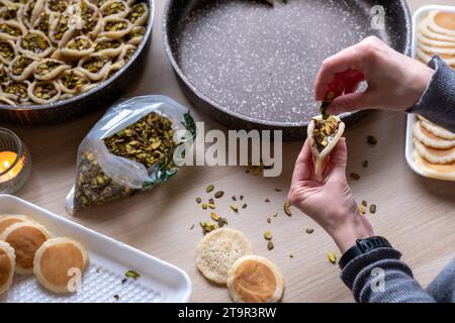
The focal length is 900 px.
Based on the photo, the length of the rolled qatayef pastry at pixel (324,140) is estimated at 68 millimetres.
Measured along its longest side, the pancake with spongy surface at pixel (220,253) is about 62 millimetres.
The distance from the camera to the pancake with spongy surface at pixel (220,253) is 987 millimetres.
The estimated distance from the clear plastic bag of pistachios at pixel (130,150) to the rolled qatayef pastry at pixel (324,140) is 213 millimetres.
